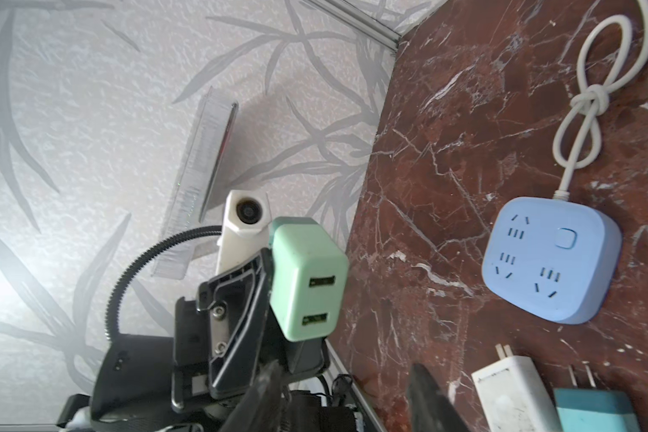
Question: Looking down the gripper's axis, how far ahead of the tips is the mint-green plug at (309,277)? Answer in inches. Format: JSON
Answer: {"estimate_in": 1.2}

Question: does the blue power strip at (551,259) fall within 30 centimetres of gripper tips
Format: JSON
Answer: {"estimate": true}

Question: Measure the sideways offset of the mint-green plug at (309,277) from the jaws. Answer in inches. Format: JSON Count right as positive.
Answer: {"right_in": -0.4}

